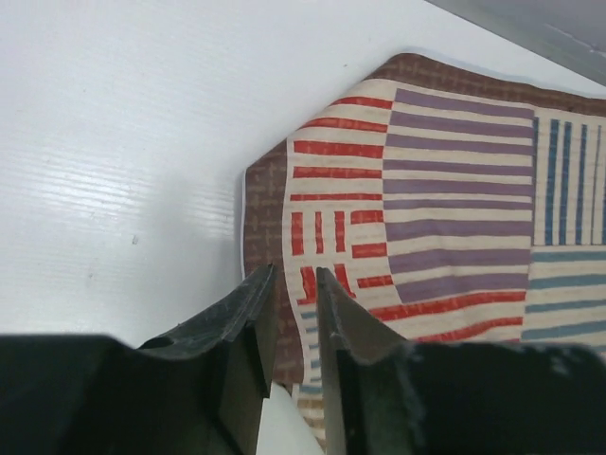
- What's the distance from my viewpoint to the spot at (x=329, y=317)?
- 3.7 in
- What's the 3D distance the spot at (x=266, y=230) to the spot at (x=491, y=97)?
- 8.8 in
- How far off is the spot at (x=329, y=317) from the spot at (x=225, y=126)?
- 7.7 in
